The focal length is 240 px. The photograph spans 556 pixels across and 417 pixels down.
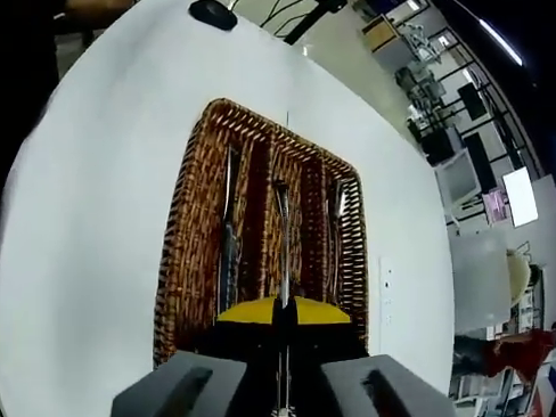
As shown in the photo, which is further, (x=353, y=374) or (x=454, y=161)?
(x=454, y=161)

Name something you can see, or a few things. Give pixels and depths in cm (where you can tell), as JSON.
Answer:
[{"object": "fork", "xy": [285, 246]}, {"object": "wicker tray", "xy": [180, 231], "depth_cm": 18.1}]

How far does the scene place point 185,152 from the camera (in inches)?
10.08

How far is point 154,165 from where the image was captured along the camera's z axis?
0.230 m

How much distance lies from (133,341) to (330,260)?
27.3 centimetres

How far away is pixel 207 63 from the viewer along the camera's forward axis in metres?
0.310

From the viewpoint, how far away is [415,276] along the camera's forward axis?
512mm

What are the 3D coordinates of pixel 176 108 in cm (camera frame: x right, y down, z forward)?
(-12.7, -12.2, 26.1)

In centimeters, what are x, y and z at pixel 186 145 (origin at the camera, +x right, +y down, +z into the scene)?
(-10.7, -7.2, 25.9)

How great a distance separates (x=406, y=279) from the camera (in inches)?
18.82

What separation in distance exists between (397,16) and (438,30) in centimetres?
116.7

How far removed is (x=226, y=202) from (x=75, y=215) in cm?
16.4

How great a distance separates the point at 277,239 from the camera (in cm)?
29.3

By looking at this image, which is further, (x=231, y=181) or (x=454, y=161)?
(x=454, y=161)

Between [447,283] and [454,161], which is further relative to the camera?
[454,161]

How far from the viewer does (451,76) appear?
395.4 centimetres

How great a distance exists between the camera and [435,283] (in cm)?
59.9

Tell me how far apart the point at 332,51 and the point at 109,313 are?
3.335 metres
